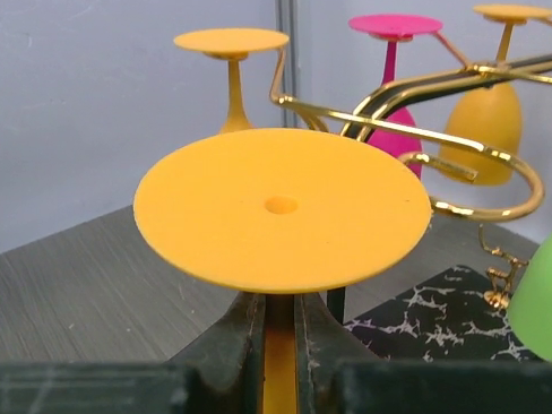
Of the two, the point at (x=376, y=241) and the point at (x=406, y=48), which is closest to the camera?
The nearer one is the point at (x=376, y=241).
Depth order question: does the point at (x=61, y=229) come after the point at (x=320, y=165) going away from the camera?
yep
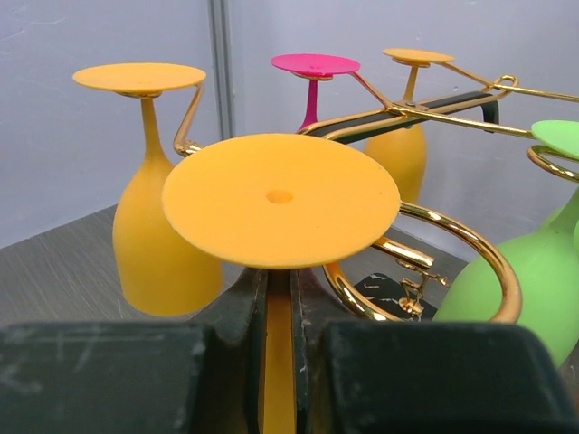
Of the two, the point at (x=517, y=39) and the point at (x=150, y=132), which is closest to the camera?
The nearer one is the point at (x=150, y=132).
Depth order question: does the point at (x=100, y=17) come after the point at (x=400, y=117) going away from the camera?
yep
